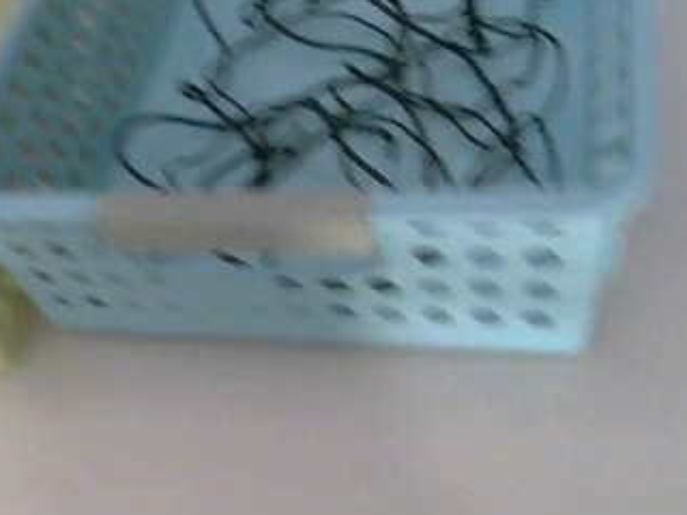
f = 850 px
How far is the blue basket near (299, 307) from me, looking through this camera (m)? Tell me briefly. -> It's 0.27 meters away.
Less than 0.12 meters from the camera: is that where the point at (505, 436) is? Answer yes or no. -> No.
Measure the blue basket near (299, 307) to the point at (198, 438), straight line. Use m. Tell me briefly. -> 0.06 meters
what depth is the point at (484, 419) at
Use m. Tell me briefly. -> 0.27 meters, roughly.
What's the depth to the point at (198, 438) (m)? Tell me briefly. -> The point at (198, 438) sits about 0.28 meters away.
